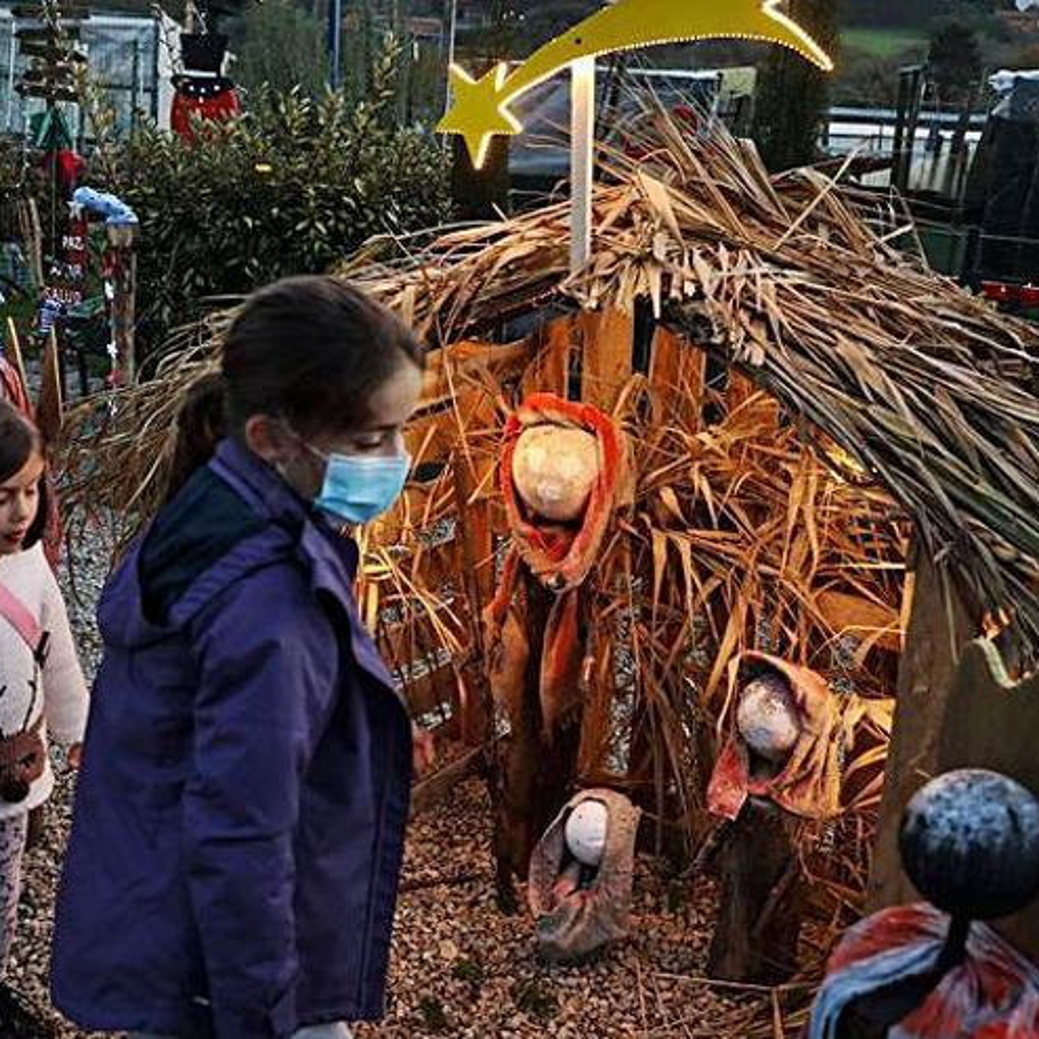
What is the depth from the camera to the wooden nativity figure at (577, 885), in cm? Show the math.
Edge pixels: (589, 789), (573, 962)
Actual size across the view ~ 36.3 cm
Size in the image = sqrt((589 - 573)**2 + (962 - 789)**2) = 174 px
Focal length ~ 1410 px
Depth = focal length * actual size / size in the image = 1410 * 36.3 / 174 = 294.2 cm
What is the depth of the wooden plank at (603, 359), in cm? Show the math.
Edge pixels: (609, 306), (609, 413)
Actual size across the view ~ 23.3 cm
Size in the image = 413 - 306 = 107 px
Depth = focal length * actual size / size in the image = 1410 * 23.3 / 107 = 307.0 cm
